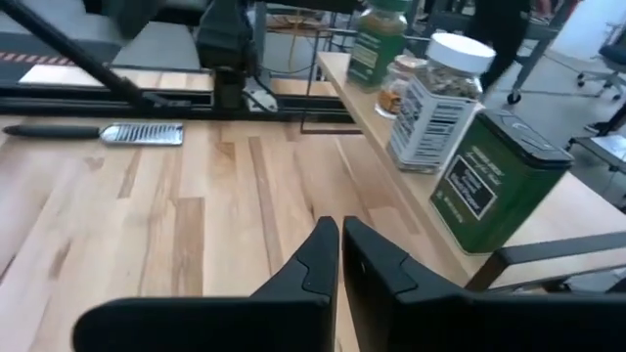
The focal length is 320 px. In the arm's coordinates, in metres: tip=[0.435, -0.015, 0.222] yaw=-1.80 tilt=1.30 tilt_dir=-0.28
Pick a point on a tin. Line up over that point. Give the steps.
Tin: pixel (494, 186)
Where the gripper would land: below the picture
Offset right in the picture: about 0.107 m
Offset up in the picture: about 0.076 m
Picture right, in the arm's axes = (cos(yaw), sin(yaw)) = (cos(-1.80), sin(-1.80)) = (-0.227, -0.974)
Picture up, in the arm's axes = (-sin(yaw), cos(yaw)) = (0.974, -0.227)
Move = offset right * picture right + offset up * picture up = 0.107 * (-0.227, -0.974) + 0.076 * (0.974, -0.227) = (0.050, -0.121) m
New position = tip + move = (0.435, -0.015) + (0.050, -0.121) = (0.485, -0.136) m
Distance to move = sqrt(0.050^2 + (-0.121)^2) = 0.131 m
Lined up before the move (within 0.02 m)? 0.131 >= 0.02, so no
